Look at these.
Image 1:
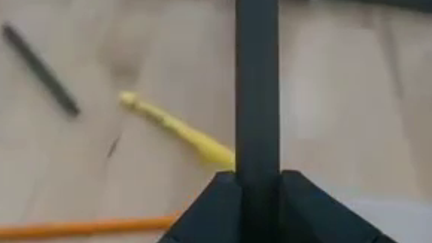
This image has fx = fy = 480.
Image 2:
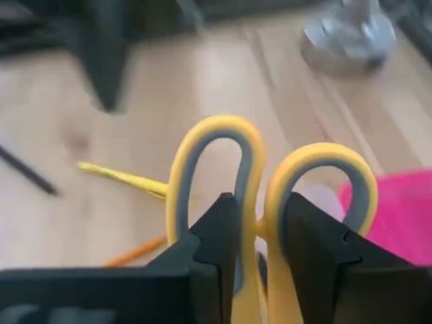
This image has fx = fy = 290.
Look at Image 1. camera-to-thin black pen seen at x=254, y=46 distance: 0.104 meters
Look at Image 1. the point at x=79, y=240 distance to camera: 0.307 meters
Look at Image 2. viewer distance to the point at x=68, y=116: 0.398 meters
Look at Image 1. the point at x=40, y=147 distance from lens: 0.360 meters
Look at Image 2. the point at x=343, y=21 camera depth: 0.382 meters
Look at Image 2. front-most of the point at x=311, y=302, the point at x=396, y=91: the point at x=311, y=302
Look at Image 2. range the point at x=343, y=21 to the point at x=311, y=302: 0.409 meters
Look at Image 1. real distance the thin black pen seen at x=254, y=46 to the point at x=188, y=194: 0.250 meters
